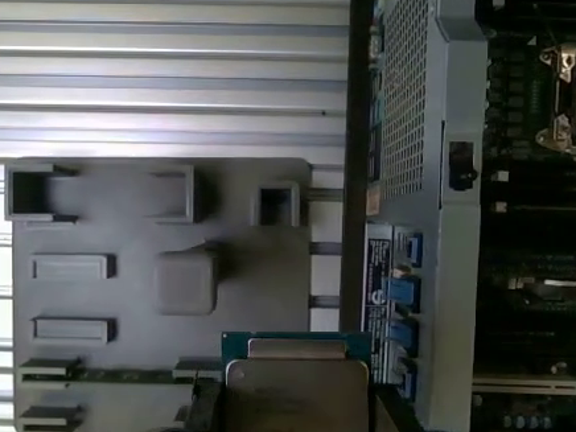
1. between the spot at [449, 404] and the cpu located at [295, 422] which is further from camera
I'd go with the spot at [449, 404].
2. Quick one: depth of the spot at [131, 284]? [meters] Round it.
0.37 m or so.
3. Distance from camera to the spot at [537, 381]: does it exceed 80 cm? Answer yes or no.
No
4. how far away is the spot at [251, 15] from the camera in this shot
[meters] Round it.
Estimated at 0.38 m.
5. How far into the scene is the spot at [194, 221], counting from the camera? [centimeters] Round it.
34 cm, roughly.
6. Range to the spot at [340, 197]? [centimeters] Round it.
Around 39 cm.
